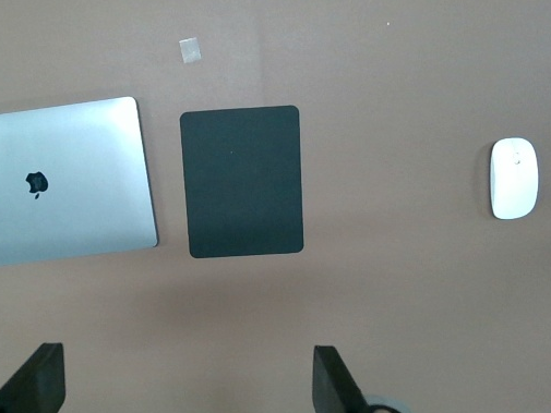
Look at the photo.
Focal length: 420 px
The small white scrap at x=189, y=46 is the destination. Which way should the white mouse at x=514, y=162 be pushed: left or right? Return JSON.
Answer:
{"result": "left"}
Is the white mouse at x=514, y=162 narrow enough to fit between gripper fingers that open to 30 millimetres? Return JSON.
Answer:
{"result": false}
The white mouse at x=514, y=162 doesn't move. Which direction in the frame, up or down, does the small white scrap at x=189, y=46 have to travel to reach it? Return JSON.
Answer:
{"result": "down"}
